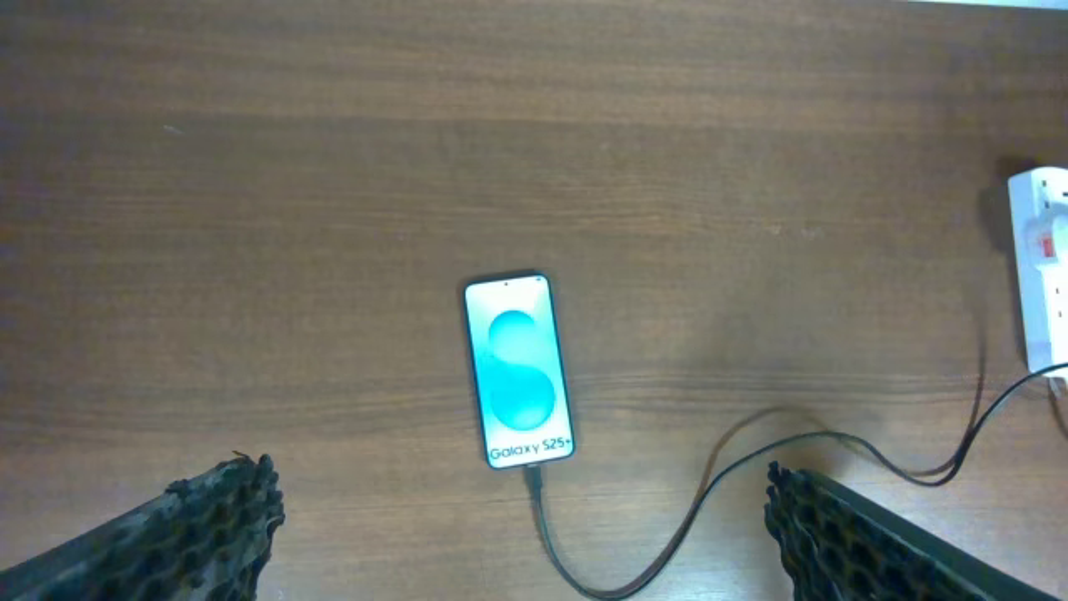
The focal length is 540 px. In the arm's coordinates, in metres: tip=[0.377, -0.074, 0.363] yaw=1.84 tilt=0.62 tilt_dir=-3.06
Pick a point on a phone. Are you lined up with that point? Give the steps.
Phone: at (521, 389)
Spot straight below the gripper: (474, 405)
Gap right in the picture ≈ 0.039 m
Gap up in the picture ≈ 0.013 m
Picture right, in the arm's axes = (cos(yaw), sin(yaw)) = (cos(1.84), sin(1.84)) = (-0.266, 0.964)
Picture up, in the arm's axes = (-sin(yaw), cos(yaw)) = (-0.964, -0.266)
Move = gap right × picture right + gap up × picture up = 0.039 × (-0.266, 0.964) + 0.013 × (-0.964, -0.266) = (-0.023, 0.034) m
New position = tip + move = (0.377, -0.074) + (-0.023, 0.034) = (0.354, -0.040) m
Length of the move = √((-0.023)² + 0.034²) = 0.041 m
Lined up (within 0.02 m)? 0.041 ≥ 0.02, so no
